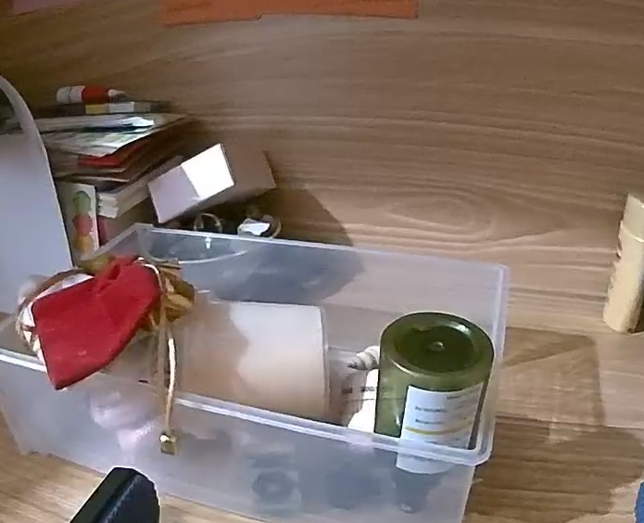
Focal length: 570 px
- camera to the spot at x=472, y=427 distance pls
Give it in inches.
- Roughly 7.8 in.
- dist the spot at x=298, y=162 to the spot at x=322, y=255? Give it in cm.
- Around 13.0 cm, point to point.
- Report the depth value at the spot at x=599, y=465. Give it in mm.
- It's about 269 mm away.
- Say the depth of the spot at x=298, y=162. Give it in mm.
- Depth: 459 mm.
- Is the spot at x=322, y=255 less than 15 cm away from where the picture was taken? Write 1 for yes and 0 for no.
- 0
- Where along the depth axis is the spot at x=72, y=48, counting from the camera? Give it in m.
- Around 0.473 m.
